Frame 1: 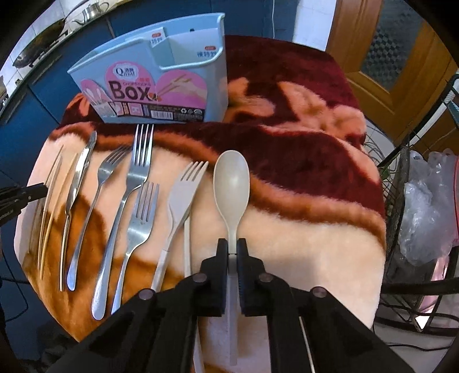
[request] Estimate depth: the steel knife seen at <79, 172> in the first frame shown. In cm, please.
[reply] The steel knife seen at <79, 172> in the first frame shown sits about 15.5 cm away.
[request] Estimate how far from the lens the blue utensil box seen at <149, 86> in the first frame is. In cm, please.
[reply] Around 12.8 cm.
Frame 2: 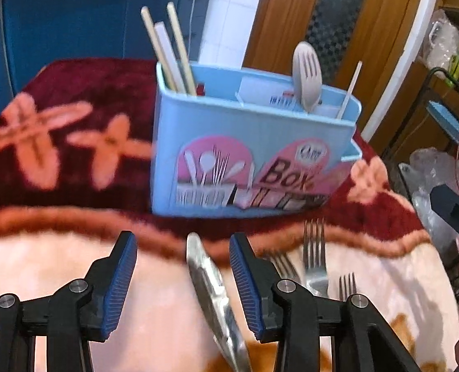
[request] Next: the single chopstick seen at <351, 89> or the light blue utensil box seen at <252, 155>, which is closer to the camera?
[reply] The light blue utensil box is nearer.
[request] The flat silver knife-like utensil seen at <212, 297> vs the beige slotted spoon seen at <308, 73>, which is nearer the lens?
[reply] The nearer one is the flat silver knife-like utensil.
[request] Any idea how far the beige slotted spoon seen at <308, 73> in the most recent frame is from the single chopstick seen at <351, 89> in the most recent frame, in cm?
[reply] Estimated: 6.7 cm.
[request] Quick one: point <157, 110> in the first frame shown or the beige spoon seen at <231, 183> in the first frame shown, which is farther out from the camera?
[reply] Point <157, 110> in the first frame shown is the farther one.
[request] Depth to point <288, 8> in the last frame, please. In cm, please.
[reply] Approximately 107.0 cm.
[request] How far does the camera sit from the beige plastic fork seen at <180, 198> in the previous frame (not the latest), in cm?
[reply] About 13.7 cm.
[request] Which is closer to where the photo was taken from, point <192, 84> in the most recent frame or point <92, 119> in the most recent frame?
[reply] Going with point <192, 84> in the most recent frame.
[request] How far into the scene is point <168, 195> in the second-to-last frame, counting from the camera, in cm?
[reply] Point <168, 195> in the second-to-last frame sits about 14.3 cm away.
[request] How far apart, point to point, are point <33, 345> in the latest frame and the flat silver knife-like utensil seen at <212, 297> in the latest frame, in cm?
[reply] roughly 12.1 cm
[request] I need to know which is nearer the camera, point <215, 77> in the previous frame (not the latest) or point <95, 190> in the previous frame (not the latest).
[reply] That's point <215, 77> in the previous frame (not the latest).
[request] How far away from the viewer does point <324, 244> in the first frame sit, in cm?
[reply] Close to 12.2 cm.
